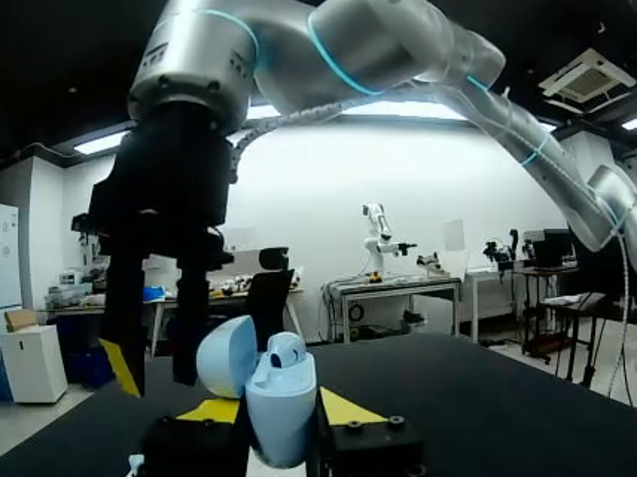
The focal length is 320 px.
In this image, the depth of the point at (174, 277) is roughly 292 cm.
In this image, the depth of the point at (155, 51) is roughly 17 cm.
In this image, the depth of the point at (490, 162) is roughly 341 cm.
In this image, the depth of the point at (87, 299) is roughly 244 cm.
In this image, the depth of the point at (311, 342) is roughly 294 cm.
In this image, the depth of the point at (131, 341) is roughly 15 cm.
